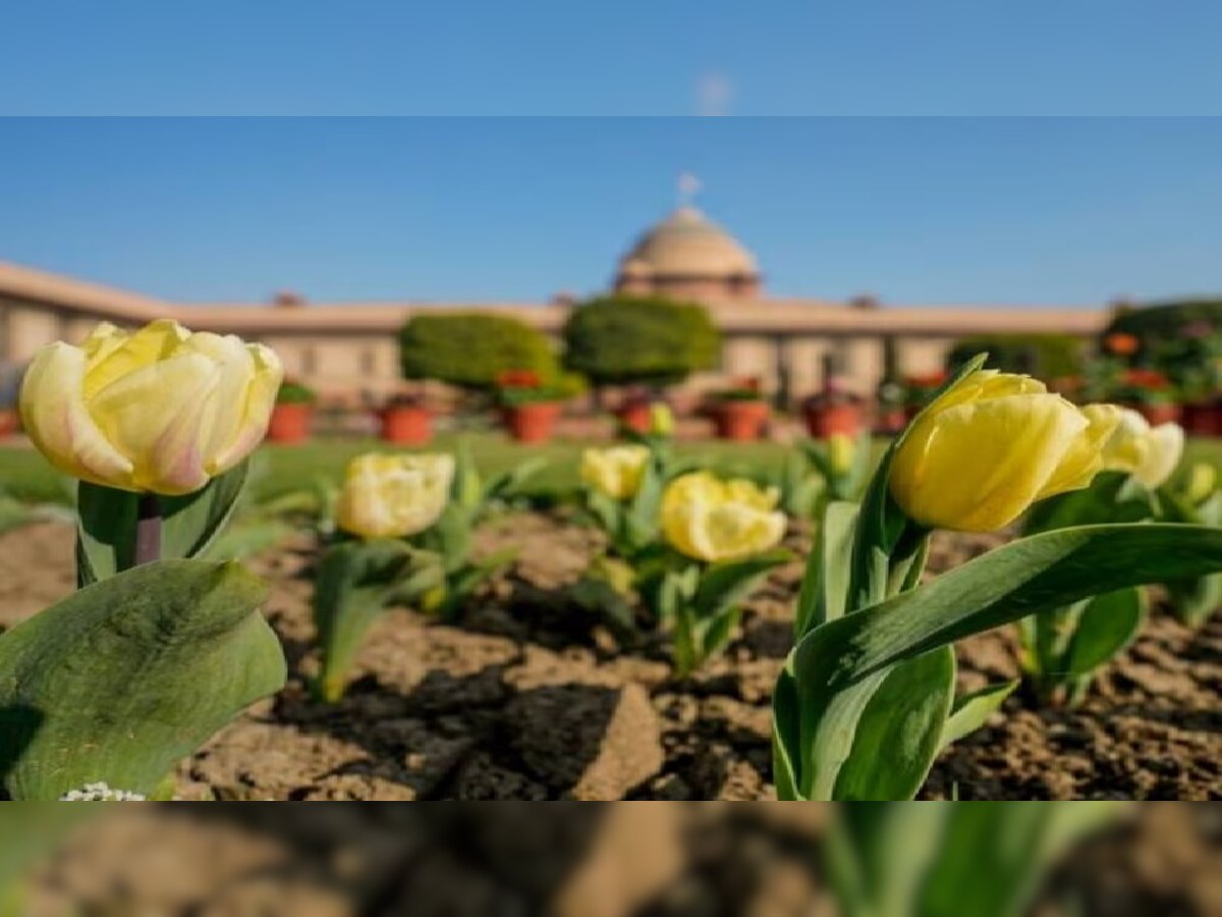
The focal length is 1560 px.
- Judging by the image, how wide do you think the tulip petal near <984, 460> is (m)?
- 0.035 m
- Please tell me the depth of the yellow tulip near <151, 406> as seen from the camera. Use m.
- 0.425 m
- how big is the tulip petal near <984, 460> lengthwise
Use m.
- 0.055 m
- Please compute the straight-line distance between the yellow tulip near <151, 406> and the tulip petal near <984, 460>. Use m.
- 0.227 m
- Work out how far the tulip petal near <984, 460> is from the camera's viewpoint. Use m.
- 0.426 m
- Guess the length of the yellow tulip near <151, 406>. Use m.
- 0.069 m
